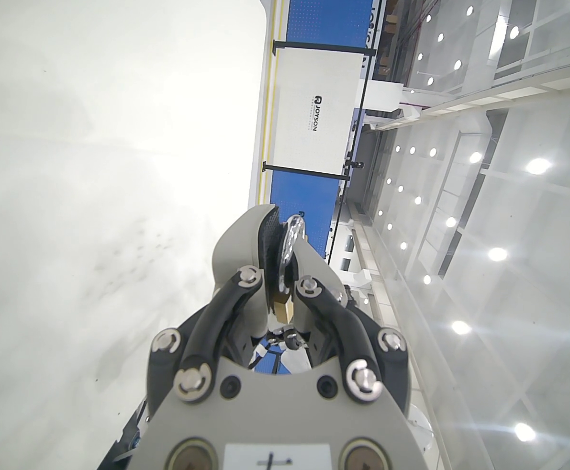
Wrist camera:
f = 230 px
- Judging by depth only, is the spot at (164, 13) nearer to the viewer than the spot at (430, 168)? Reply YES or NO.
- YES.
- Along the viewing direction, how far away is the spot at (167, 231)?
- 28.8 centimetres.
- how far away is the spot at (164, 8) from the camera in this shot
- 19.4 centimetres.
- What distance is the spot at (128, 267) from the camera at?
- 23.5 centimetres.
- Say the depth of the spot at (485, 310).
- 402.3 centimetres.
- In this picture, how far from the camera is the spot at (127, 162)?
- 20.4 centimetres.
